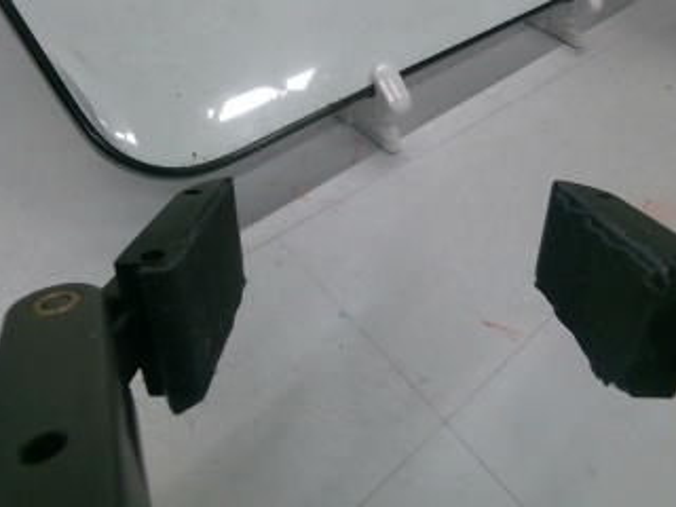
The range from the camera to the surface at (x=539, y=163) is 22.2 cm.
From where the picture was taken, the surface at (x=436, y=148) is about 22.3 cm away.
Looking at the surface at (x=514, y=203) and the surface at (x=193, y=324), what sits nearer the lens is the surface at (x=193, y=324).
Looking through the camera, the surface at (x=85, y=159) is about 20.4 cm away.
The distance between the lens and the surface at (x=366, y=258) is 18.2 cm.
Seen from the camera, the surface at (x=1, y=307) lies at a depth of 16.2 cm.
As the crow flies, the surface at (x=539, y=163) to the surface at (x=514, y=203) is 3.4 cm.
